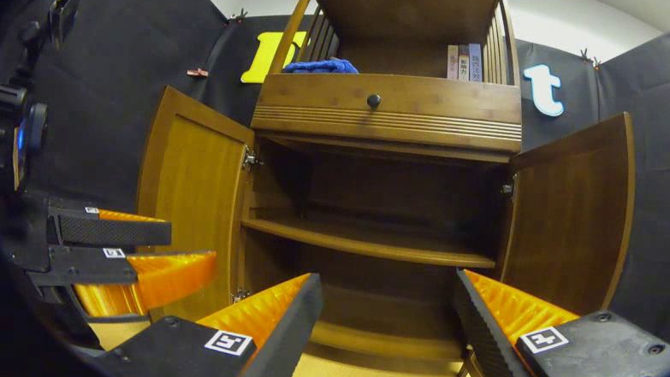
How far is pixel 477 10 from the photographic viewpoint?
602 mm

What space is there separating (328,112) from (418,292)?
71.2 centimetres

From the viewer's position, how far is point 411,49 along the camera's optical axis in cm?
89.0

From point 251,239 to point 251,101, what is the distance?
70.0 cm

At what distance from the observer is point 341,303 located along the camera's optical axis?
2.704ft

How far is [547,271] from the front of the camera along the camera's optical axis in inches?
10.49

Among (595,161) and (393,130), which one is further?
(393,130)

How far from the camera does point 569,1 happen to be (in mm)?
1062

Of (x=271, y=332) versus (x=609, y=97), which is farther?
(x=609, y=97)

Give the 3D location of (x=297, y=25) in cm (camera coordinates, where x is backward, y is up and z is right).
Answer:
(-64.8, 51.3, -13.0)

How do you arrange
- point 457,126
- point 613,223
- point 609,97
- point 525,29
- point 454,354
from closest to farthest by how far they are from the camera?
point 613,223, point 457,126, point 454,354, point 609,97, point 525,29

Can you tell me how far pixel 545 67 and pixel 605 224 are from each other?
120.6 centimetres

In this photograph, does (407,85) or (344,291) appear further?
(344,291)

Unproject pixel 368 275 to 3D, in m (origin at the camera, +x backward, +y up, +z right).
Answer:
(-0.887, -0.337, 0.101)

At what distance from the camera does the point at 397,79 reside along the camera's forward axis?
1.631 feet

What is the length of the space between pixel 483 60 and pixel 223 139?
0.868 meters

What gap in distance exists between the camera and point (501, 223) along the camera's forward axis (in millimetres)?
444

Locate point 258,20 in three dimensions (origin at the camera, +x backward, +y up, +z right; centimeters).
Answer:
(-111.0, 92.2, -43.3)

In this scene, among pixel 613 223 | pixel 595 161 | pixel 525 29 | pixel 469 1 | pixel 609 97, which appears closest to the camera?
pixel 613 223

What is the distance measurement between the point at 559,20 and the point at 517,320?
220.7 cm

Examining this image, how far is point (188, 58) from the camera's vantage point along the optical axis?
944 mm

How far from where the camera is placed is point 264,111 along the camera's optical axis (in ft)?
1.872

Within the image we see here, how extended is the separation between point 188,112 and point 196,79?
857 millimetres
